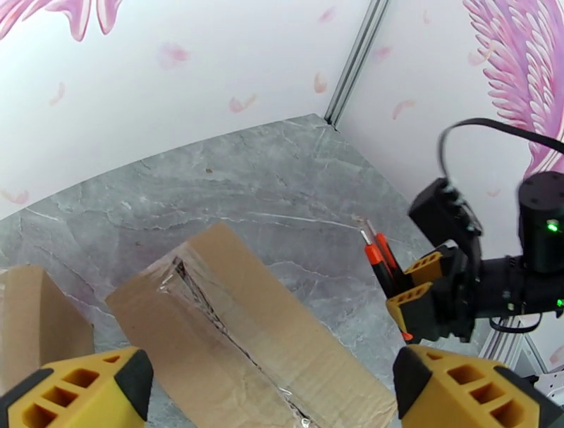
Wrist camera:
> If you stretched a string from the taped box at (240, 330) straight to the point at (101, 267), how long would it be, in mm?
285mm
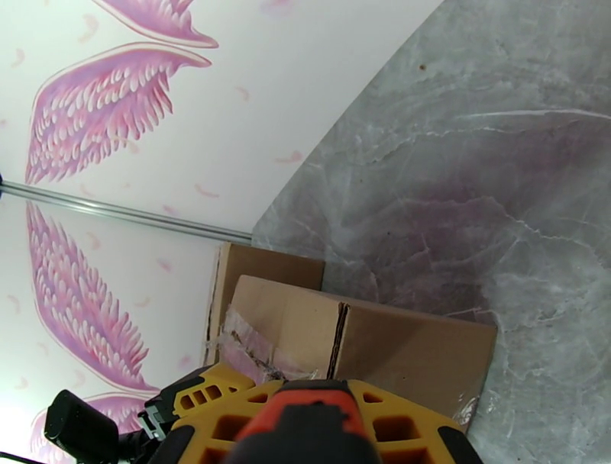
> If you stretched a string from the knife handle at (305, 424) straight to the box at (412, 356), how long would it be, in mm?
121mm
